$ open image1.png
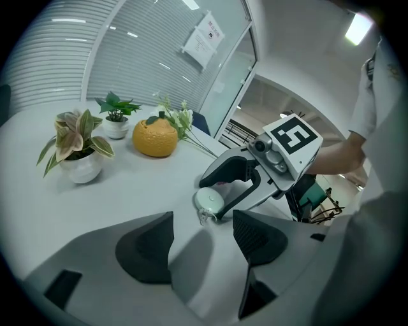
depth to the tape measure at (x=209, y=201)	15 cm
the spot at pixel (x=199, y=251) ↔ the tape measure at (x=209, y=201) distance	7 cm
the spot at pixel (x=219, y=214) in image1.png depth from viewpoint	13 cm
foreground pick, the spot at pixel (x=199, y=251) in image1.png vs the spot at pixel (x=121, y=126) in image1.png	The spot at pixel (x=199, y=251) in image1.png
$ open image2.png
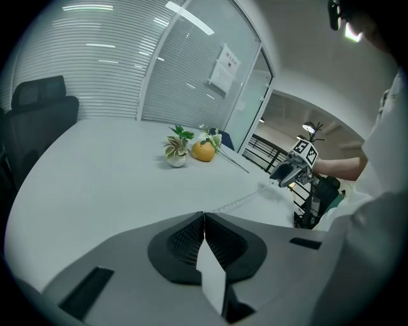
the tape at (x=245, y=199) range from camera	28 cm
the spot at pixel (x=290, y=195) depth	41 cm
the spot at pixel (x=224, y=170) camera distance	40 cm
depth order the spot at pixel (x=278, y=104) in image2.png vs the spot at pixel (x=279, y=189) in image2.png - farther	The spot at pixel (x=278, y=104) in image2.png
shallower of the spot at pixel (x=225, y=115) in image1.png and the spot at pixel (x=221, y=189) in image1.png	The spot at pixel (x=221, y=189) in image1.png
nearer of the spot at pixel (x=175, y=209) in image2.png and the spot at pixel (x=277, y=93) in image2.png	The spot at pixel (x=175, y=209) in image2.png
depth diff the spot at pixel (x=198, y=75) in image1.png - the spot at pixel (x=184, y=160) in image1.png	52 cm
